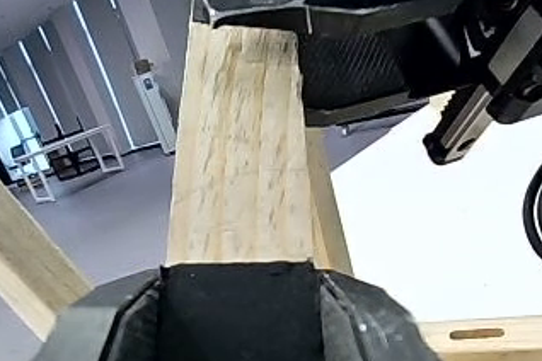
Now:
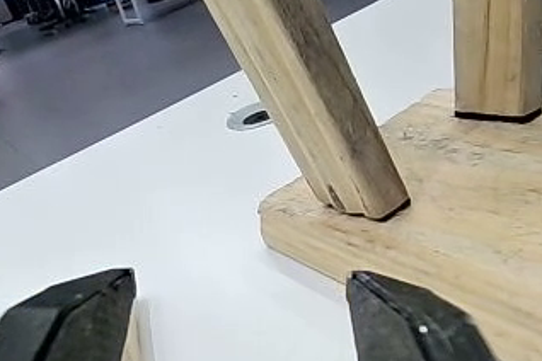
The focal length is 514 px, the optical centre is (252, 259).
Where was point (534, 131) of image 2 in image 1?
out of view
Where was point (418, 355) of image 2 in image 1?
on the gripper
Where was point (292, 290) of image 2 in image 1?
out of view
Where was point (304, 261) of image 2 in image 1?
out of view
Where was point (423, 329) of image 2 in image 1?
on the gripper
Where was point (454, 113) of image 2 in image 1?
out of view
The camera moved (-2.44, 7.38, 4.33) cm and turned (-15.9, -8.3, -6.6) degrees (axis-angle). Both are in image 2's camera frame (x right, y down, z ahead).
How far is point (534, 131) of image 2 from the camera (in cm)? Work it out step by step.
Same point in image 1: out of view, so can't triangulate
Depth by eye ≈ 22.9 cm
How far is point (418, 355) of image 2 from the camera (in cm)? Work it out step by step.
Same point in image 1: it moves with the camera, so can't triangulate
Depth by eye ≈ 6.7 cm
